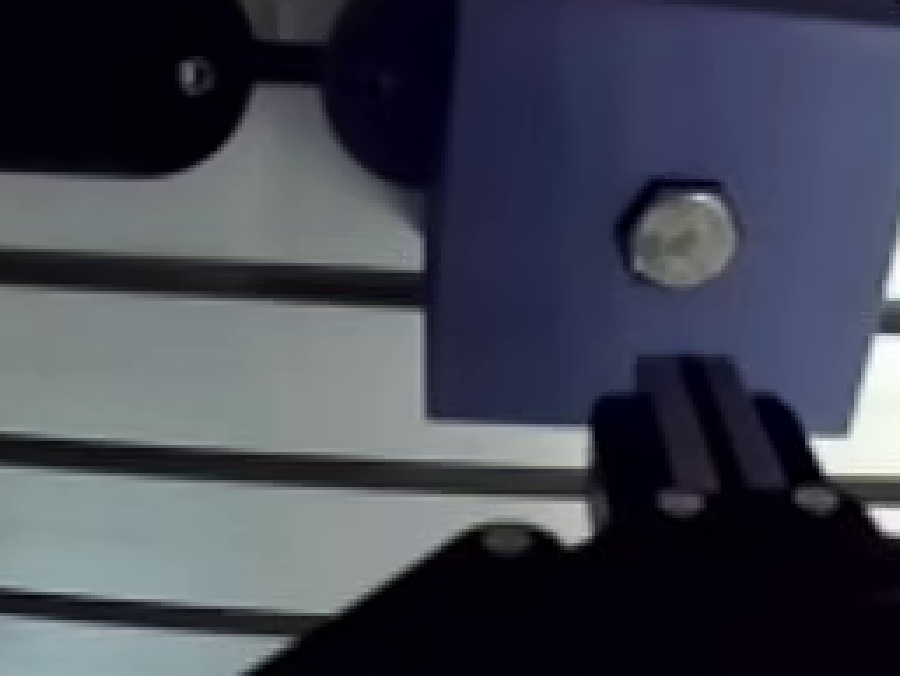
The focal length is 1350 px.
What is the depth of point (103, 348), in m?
0.298
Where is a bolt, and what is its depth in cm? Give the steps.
Position in the image: (681, 236)
Endpoints: (621, 236), (737, 236)
Size in the image = 737 − 621 = 116 px
Physical size ≈ 1.9 cm
Depth = focal length × physical size ÷ size in the image = 1350 × 1.9 ÷ 116 = 22.1 cm
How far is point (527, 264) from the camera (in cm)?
21.0
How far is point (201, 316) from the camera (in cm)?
29.4
